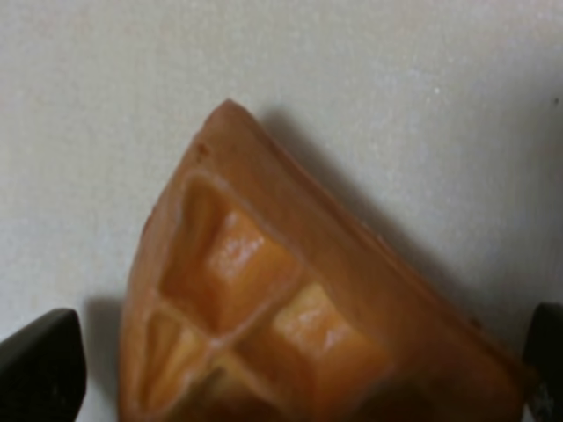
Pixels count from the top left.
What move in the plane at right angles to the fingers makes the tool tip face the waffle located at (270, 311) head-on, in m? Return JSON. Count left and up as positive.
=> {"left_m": 0.006, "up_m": 0.026}
